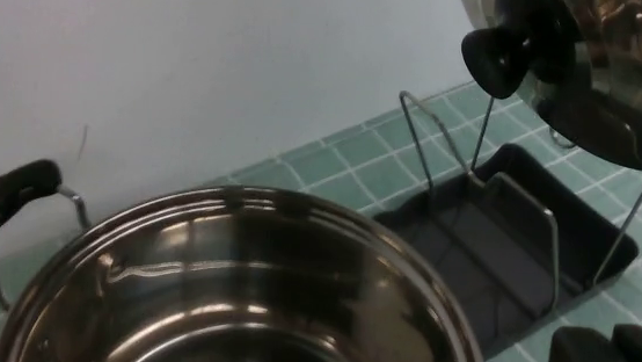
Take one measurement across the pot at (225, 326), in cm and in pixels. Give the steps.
True size ~ 23.4 cm
Edge pixels: (4, 328), (469, 328)
Size in pixels = 469 - 4 = 465 px
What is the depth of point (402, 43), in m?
0.61
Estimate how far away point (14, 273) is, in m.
0.54
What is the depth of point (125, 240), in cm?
40.8
